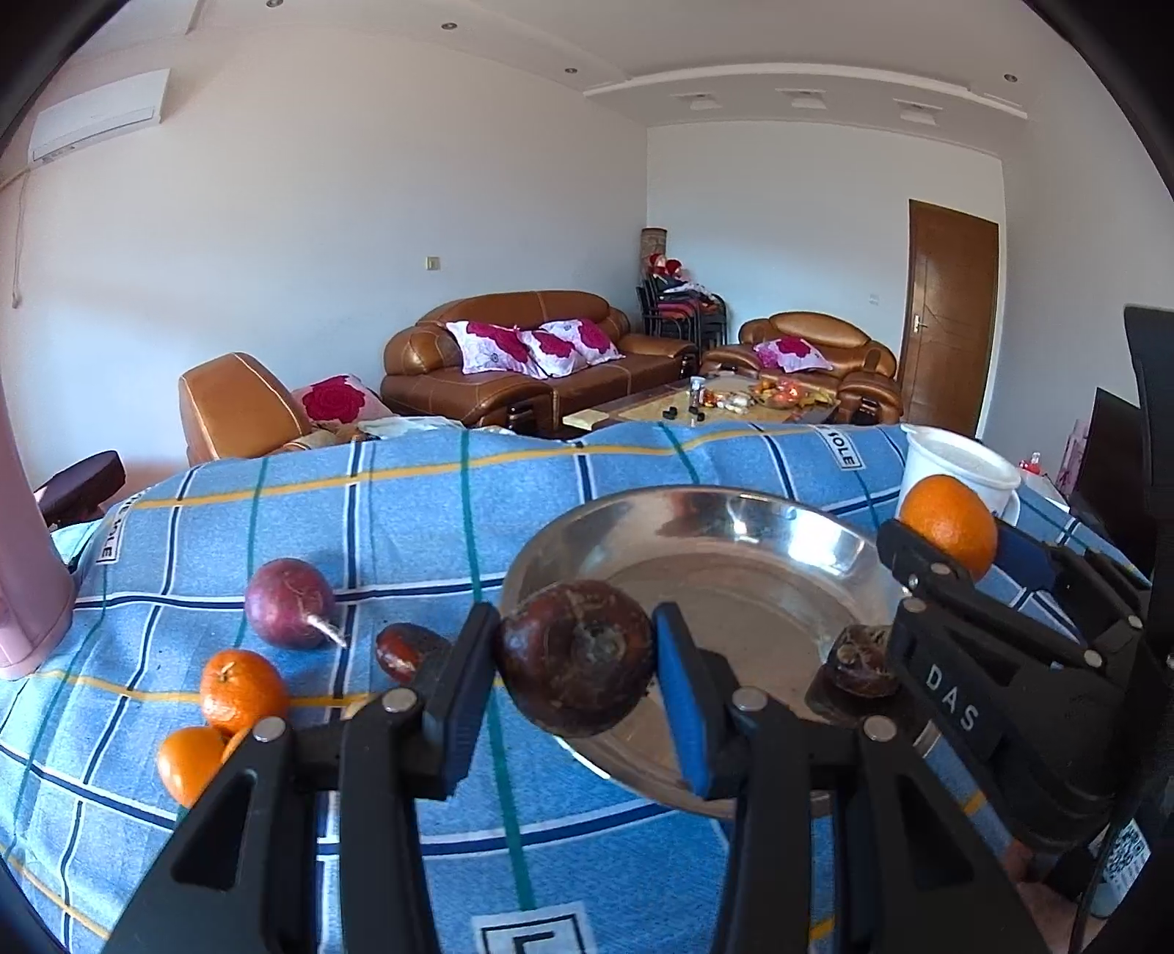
* **the dark wrinkled fruit located at [577, 650] width (real) (inches):** 1.5
